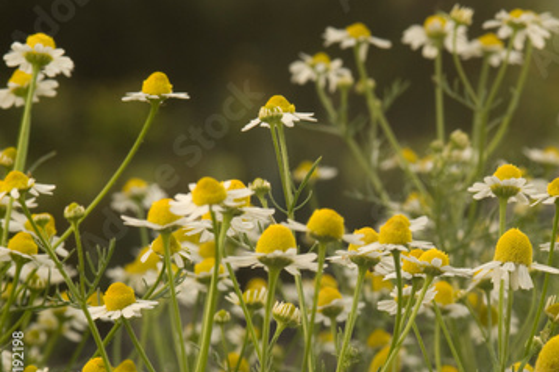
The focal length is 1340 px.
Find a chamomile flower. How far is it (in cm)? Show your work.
Pixel: (277, 252)
Edges: (225, 258), (316, 255)
Size in pixels = sqrt((316 - 225)^2 + (258 - 255)^2) = 91 px
Physical size: about 1.9 cm
Distance = focal length * physical size / size in pixels = 1340 * 1.9 / 91 = 28.0 cm
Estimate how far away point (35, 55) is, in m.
0.383
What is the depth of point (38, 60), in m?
0.385
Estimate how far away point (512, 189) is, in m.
0.339
